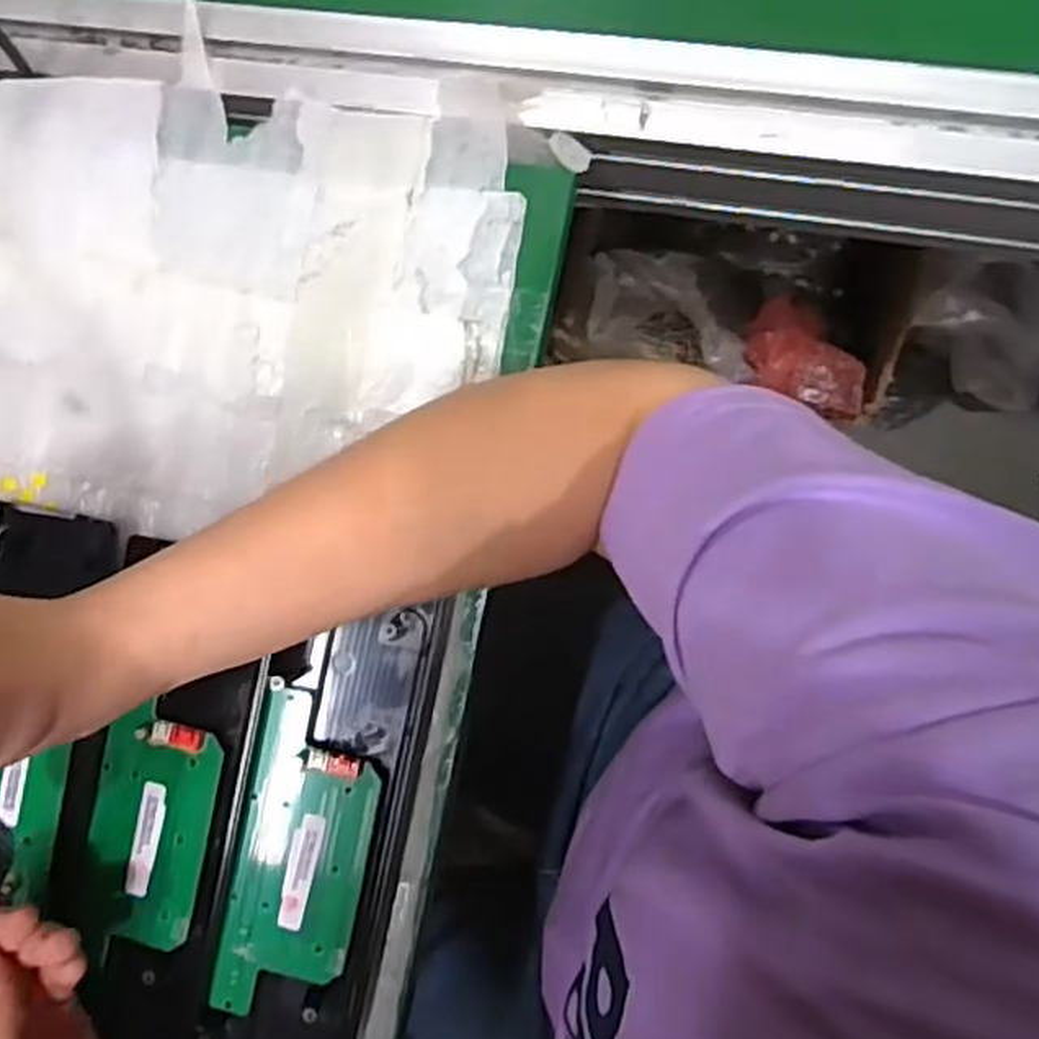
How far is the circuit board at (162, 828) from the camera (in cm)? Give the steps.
Edges: (154, 702), (105, 954)
Actual size: about 10.9 cm
Apparent size = sqrt((154 - 105)^2 + (954 - 702)^2) = 257 px
Focal length: about 910 px
Distance = focal length * actual size / apparent size = 910 * 10.9 / 257 = 38.6 cm
